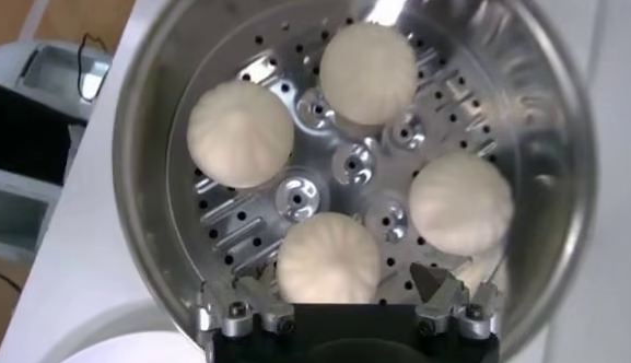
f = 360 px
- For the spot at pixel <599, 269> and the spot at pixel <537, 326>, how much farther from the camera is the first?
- approx. 235mm
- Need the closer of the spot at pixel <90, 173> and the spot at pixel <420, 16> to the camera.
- the spot at pixel <420, 16>
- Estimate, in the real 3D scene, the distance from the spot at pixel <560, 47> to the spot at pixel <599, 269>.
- approx. 351mm
